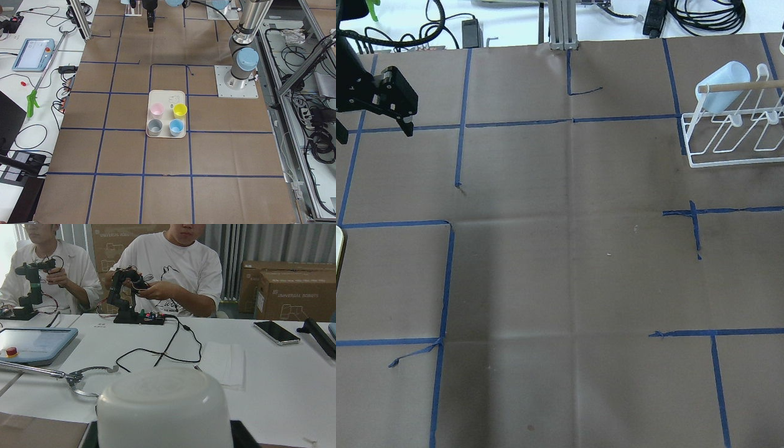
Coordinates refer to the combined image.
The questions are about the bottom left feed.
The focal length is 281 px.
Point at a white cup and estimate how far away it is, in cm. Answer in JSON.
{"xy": [164, 420], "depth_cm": 10.5}
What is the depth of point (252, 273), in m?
2.813
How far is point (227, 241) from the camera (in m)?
3.037
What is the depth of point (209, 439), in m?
0.110
